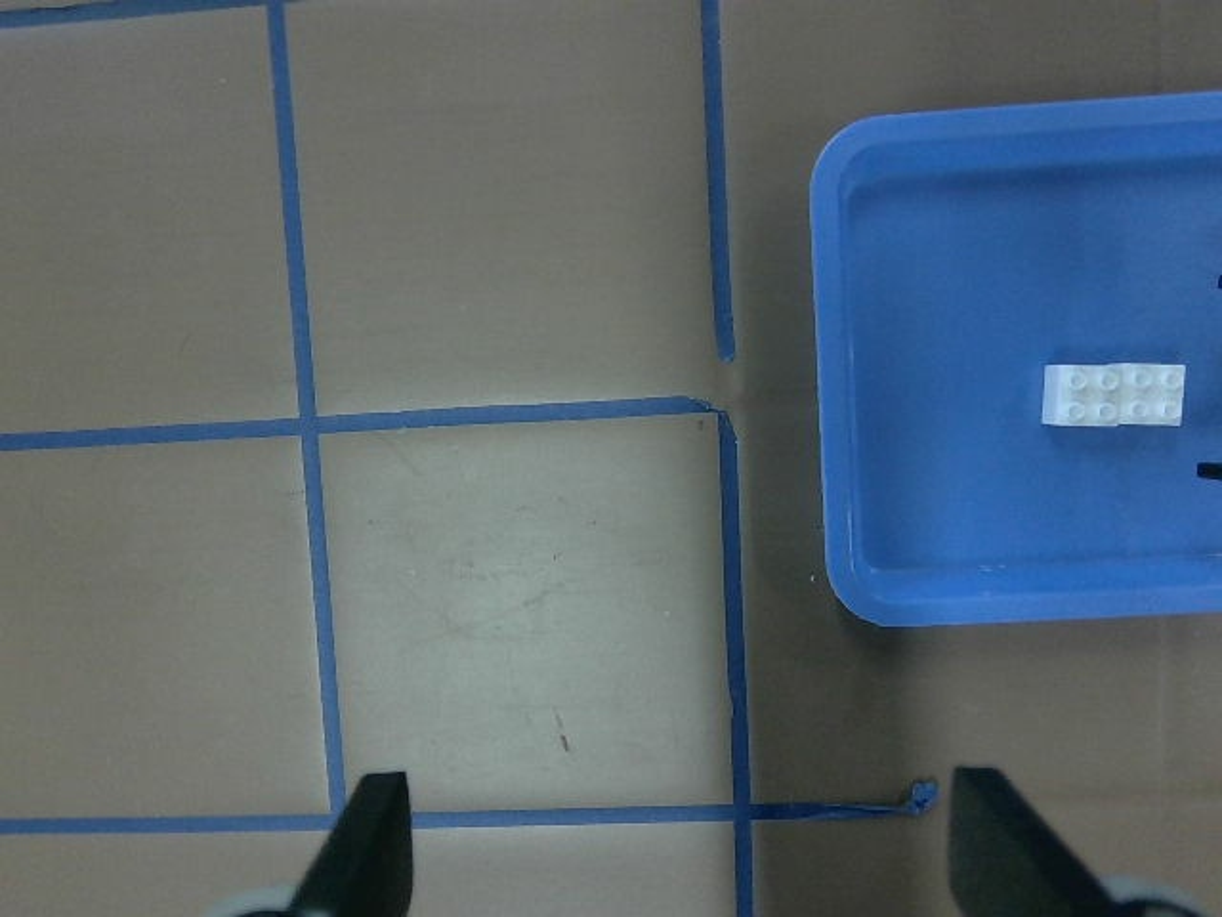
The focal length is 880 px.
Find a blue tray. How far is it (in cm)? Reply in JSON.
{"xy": [995, 243], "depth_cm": 48.3}
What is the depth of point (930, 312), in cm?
48.9
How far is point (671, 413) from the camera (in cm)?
50.5
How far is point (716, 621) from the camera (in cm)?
51.4
